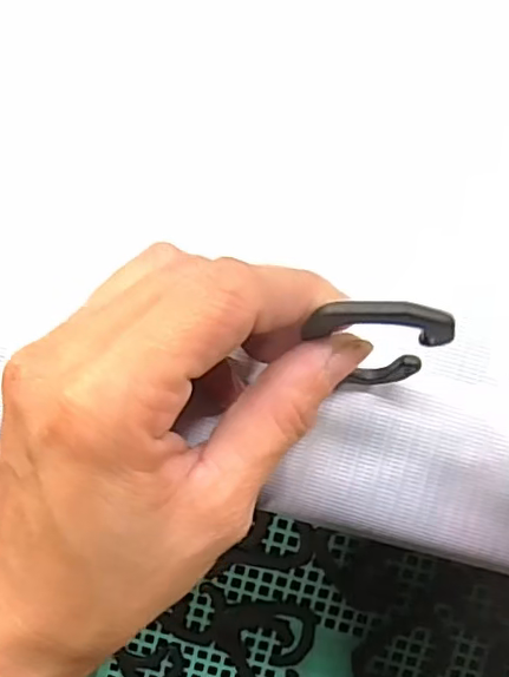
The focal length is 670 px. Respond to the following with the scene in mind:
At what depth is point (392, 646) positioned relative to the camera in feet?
1.161

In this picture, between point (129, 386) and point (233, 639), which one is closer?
point (129, 386)

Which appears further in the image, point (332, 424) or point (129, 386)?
point (332, 424)

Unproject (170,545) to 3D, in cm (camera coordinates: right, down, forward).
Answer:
(-1.9, 4.8, 15.0)

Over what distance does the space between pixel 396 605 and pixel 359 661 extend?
0.120 ft

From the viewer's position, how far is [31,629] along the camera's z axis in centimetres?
14.8

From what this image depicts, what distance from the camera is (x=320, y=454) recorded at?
203 millimetres

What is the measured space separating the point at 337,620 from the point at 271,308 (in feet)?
0.851

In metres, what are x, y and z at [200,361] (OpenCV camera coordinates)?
(-0.012, 0.005, 0.144)

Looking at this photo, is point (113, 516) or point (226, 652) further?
point (226, 652)

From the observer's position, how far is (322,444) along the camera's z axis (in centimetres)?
20.3

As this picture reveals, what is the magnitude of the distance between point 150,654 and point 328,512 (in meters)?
0.211

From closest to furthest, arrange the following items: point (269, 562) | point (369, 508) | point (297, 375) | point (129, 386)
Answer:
1. point (129, 386)
2. point (297, 375)
3. point (369, 508)
4. point (269, 562)

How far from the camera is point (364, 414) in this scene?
20.6 cm

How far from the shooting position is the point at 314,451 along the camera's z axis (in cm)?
20.3

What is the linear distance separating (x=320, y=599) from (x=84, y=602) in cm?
23.5

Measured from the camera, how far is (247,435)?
161 millimetres

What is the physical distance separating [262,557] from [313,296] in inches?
9.02

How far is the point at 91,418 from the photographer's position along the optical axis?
134 millimetres

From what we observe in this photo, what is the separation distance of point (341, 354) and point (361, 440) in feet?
0.149

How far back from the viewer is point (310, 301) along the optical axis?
16.1cm

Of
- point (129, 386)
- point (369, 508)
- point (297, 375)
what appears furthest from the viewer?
point (369, 508)

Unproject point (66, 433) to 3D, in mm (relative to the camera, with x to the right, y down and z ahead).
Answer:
(-39, 20, 134)
